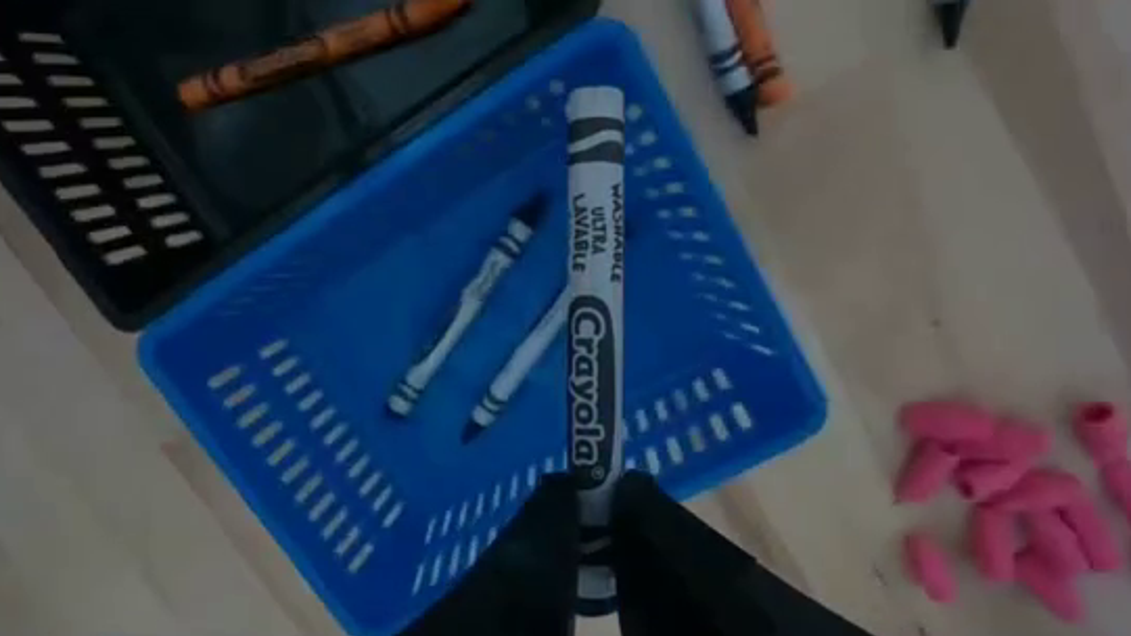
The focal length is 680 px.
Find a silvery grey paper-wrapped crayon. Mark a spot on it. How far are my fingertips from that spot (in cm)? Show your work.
Where the fingertips would meet: at (597, 496), depth ≈ 10.9 cm
Silvery grey paper-wrapped crayon: at (590, 293), depth ≈ 9.6 cm
Forward = object depth - fingertip depth = 9.6 - 10.9 = -1.3 cm
Right of the fingertips ≈ -0.2 cm
Down from the fingertips ≈ -3.1 cm
Straight-line distance = √(forward² + right² + down²) = √((-1.3)² + (-0.2)² + (-3.1)²) = 3.4 cm
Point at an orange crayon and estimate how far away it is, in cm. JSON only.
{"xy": [320, 51], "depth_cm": 20.0}
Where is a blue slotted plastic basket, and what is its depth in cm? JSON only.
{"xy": [341, 563], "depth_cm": 20.5}
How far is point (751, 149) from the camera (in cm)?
20.4
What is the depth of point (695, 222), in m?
0.180
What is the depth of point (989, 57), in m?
0.190
